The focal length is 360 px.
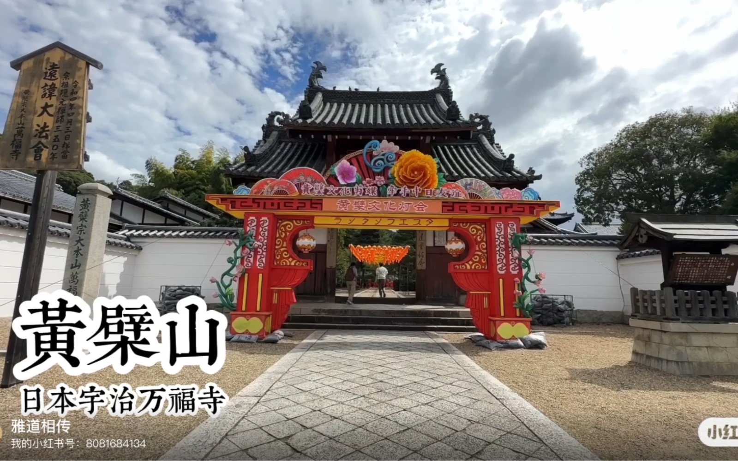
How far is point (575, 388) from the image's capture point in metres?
4.52

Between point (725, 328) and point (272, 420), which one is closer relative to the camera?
point (272, 420)

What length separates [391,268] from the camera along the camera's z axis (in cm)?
3234

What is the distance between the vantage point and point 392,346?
7273 mm

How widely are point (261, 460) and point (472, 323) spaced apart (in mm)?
8098

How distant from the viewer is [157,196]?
23.9 m

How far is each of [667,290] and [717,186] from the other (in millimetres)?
21135

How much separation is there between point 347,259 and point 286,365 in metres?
22.9

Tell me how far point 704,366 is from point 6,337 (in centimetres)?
1143

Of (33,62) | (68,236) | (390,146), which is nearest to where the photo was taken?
(33,62)

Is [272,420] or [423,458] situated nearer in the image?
[423,458]

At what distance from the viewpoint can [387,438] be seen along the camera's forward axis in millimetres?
2941

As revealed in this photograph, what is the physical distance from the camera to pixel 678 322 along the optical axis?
5.26m

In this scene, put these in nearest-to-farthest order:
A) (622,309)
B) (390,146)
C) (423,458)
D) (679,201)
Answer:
(423,458) → (390,146) → (622,309) → (679,201)

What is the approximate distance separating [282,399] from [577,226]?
25151 mm

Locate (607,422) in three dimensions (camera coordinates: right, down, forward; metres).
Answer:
(2.25, 1.82, 3.42)

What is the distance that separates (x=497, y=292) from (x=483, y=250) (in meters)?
0.93

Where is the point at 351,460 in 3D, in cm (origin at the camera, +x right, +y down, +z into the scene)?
(-12, 163, 257)

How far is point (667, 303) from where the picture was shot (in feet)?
17.8

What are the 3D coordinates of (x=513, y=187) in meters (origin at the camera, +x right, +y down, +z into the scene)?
(4.83, -1.45, 12.11)

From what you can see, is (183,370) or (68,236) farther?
(68,236)

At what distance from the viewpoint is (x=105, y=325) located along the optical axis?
405 centimetres

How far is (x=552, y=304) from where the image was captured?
10898mm
